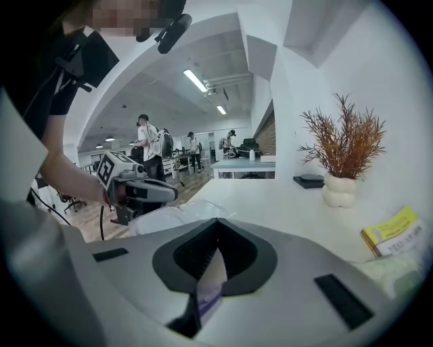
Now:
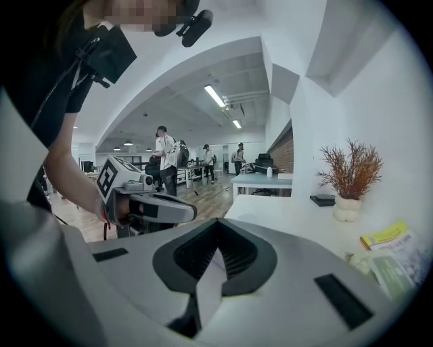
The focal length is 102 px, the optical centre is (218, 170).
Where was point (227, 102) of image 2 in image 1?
[209, 87]
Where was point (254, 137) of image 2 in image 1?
[240, 123]
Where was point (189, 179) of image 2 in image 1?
[174, 169]
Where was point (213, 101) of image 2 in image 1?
[194, 87]
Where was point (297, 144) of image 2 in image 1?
[278, 122]
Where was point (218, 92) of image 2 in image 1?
[198, 76]
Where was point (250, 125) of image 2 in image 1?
[235, 111]
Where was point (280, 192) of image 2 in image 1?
[266, 176]
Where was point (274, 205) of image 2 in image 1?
[249, 189]
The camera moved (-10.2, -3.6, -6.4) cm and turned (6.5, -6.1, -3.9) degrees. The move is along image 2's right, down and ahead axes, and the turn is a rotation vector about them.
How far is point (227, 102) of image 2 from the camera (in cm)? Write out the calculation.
In image 1: (209, 87)
Lens distortion: too large to triangulate
Depth by eye ≈ 282.7 cm
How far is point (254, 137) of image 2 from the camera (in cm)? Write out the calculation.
In image 1: (240, 123)
Lens distortion: small
With the camera's turn undone = (240, 123) rotated by (-6.5, 6.1, 3.9) degrees = (253, 137)
Parallax in x = 253 - 254 = -1 px, too small to triangulate
Depth by eye ≈ 437.2 cm
